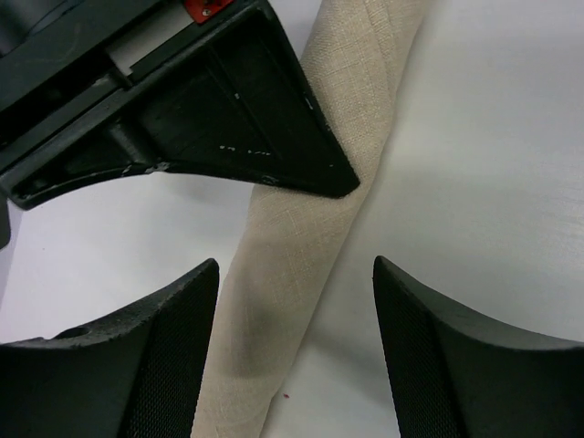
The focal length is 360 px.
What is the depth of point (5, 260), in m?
0.49
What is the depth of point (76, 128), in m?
0.10
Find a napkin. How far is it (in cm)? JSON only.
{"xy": [301, 246], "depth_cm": 15.7}
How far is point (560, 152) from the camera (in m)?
0.13
